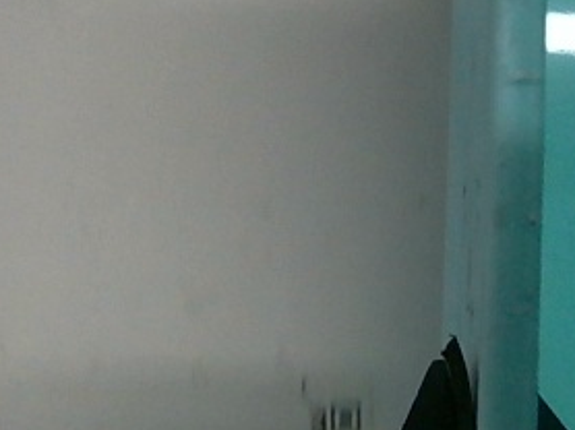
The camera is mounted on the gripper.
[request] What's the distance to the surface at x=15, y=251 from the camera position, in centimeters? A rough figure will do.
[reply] 24 centimeters.
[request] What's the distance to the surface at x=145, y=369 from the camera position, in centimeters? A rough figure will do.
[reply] 23 centimeters.
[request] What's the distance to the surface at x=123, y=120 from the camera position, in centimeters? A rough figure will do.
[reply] 25 centimeters.
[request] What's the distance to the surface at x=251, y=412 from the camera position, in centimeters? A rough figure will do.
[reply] 23 centimeters.
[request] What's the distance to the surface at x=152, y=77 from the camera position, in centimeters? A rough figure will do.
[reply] 25 centimeters.
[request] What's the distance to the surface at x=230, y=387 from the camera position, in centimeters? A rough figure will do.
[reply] 23 centimeters.
